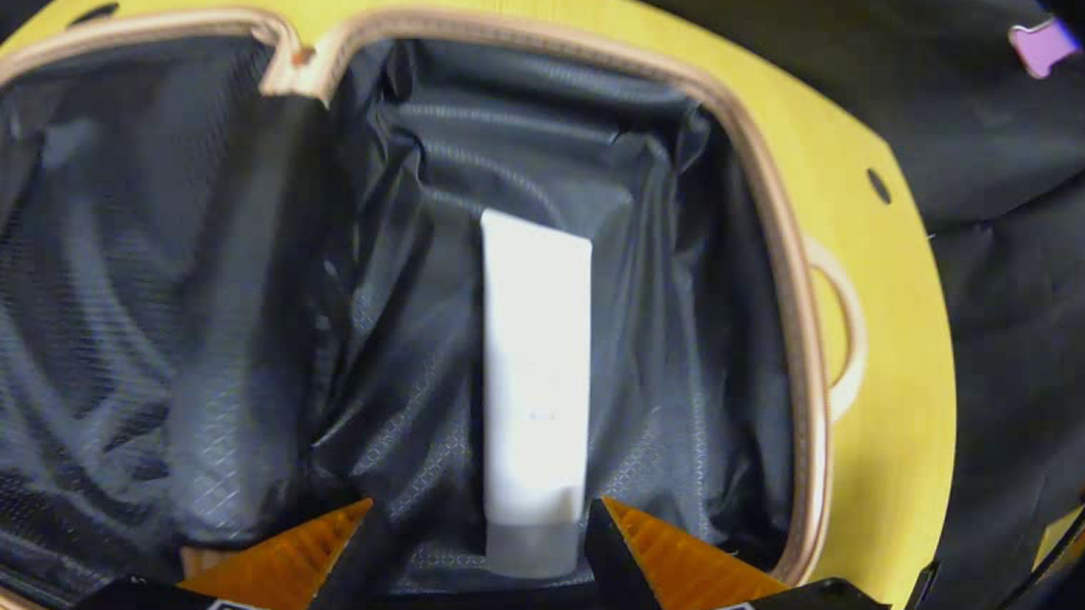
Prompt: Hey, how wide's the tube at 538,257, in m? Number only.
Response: 0.042

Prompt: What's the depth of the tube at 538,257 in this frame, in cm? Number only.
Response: 19.7

